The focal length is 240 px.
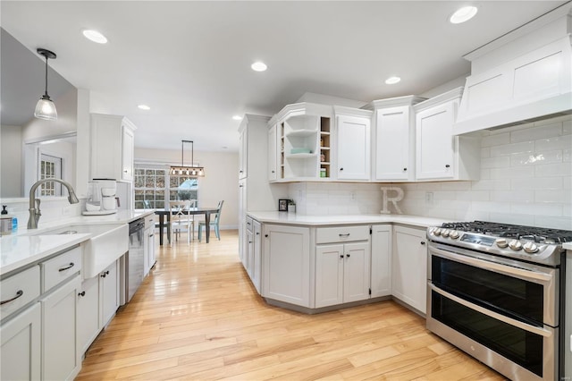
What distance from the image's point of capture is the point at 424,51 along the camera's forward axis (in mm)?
2121

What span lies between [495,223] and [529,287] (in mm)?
905

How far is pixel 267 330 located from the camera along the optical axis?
2086 millimetres

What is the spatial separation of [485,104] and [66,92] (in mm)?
4306

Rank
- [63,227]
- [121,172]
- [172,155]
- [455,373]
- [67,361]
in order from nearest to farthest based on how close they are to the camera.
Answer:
1. [67,361]
2. [455,373]
3. [63,227]
4. [121,172]
5. [172,155]

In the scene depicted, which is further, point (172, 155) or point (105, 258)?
point (172, 155)

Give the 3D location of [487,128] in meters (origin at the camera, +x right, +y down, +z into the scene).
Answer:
(1.68, -0.52, 1.98)

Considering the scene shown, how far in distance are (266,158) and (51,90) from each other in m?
2.45

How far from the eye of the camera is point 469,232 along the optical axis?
174 centimetres

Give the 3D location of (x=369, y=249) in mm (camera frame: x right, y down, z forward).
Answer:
(884, 629, 2504)

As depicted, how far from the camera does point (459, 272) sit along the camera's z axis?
1809 millimetres

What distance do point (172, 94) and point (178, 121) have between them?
128cm

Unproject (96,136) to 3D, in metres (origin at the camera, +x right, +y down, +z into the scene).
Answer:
(-2.36, -0.67, 2.94)

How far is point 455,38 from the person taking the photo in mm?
1928

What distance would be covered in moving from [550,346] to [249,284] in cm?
267

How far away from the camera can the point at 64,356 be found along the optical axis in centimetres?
129

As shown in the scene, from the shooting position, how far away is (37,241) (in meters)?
1.32

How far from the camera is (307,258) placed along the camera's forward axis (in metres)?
2.32

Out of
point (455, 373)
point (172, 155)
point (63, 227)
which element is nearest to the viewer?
point (455, 373)

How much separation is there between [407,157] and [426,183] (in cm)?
47

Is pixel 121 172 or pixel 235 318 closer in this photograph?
pixel 235 318

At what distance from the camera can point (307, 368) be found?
5.39 ft

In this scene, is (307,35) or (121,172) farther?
(121,172)
